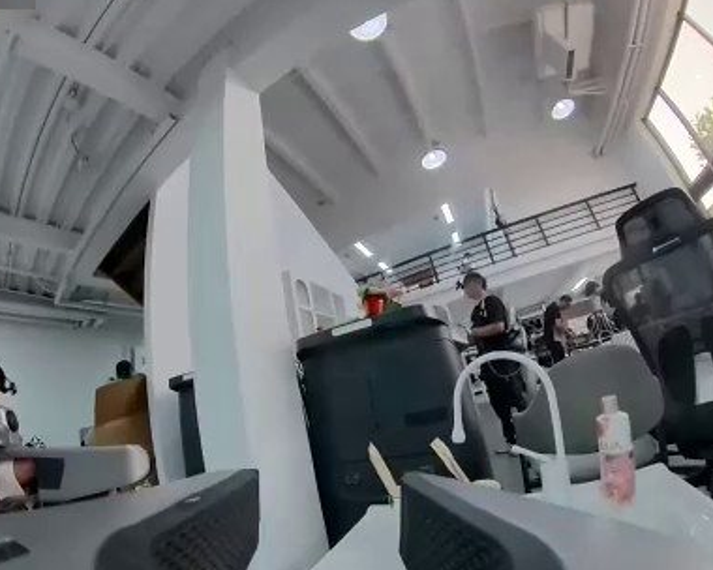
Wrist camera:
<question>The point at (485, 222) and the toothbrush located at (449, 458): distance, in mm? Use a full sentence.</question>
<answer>The estimated distance from the toothbrush located at (449, 458) to the point at (485, 222) is 6553 mm.</answer>
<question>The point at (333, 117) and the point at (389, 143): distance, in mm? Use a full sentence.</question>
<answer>The estimated distance from the point at (389, 143) to the point at (333, 117) is 1331 mm.</answer>
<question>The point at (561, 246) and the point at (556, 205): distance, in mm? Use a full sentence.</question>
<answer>The estimated distance from the point at (556, 205) to the point at (561, 246) is 925 mm.</answer>
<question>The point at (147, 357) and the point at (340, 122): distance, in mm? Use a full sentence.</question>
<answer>The estimated distance from the point at (340, 122) to the point at (147, 357) is 5310 mm.</answer>
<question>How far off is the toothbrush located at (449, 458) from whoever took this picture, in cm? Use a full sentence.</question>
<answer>The distance from the camera to the toothbrush located at (449, 458) is 49.9 cm.</answer>
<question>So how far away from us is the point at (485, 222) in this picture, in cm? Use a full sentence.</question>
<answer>In camera coordinates, the point at (485, 222) has a depth of 619.7 cm.</answer>
